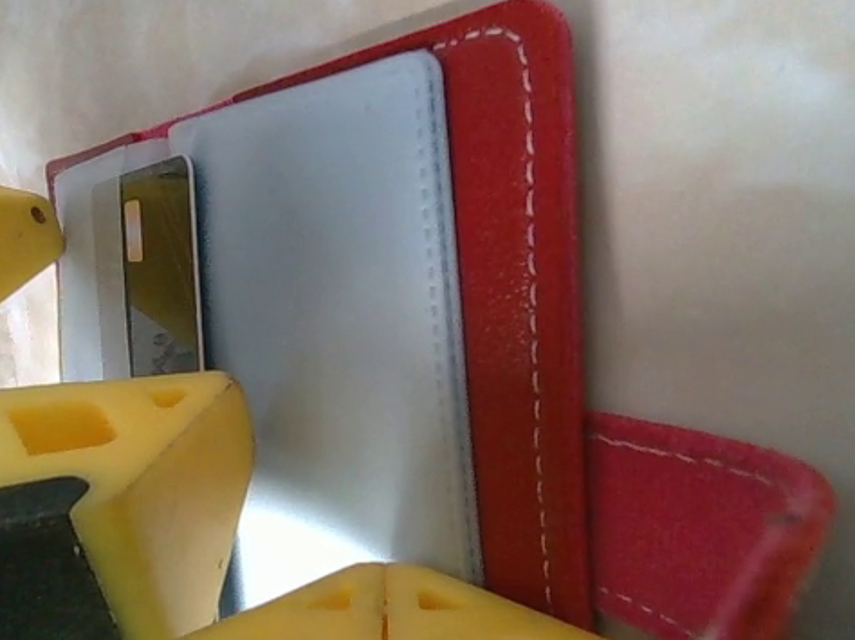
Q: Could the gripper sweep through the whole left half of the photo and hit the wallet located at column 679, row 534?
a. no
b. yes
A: a
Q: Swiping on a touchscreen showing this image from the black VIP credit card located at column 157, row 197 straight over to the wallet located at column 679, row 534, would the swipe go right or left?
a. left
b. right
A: b
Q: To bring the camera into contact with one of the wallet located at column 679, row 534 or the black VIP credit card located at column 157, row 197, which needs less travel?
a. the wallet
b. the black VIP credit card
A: a
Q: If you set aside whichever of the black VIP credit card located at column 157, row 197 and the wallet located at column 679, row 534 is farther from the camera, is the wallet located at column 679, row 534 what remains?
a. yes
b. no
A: a
